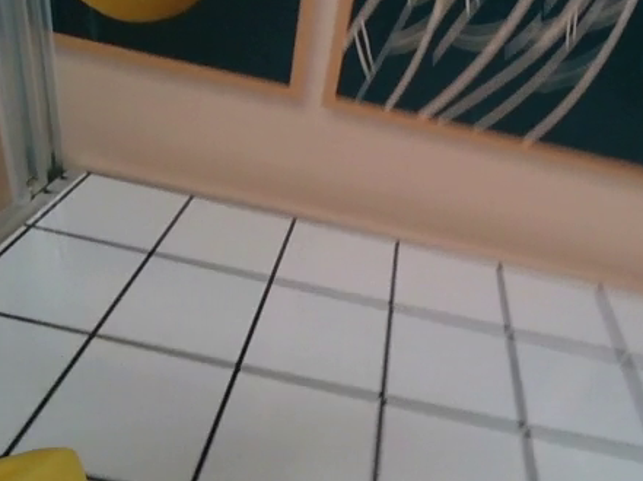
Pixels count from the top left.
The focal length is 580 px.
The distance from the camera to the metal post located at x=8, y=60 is 0.51 m.
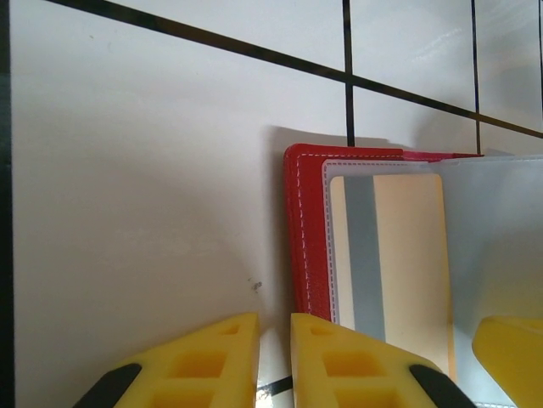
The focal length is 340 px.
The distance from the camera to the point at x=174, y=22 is 0.09 m.
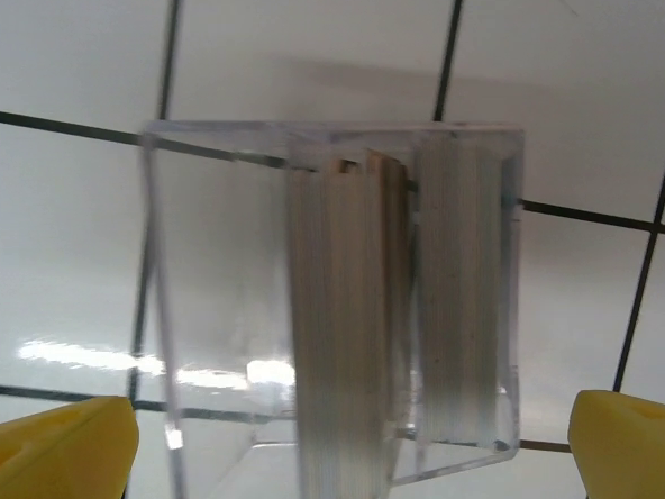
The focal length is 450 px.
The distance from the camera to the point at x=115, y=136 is 0.16 m.
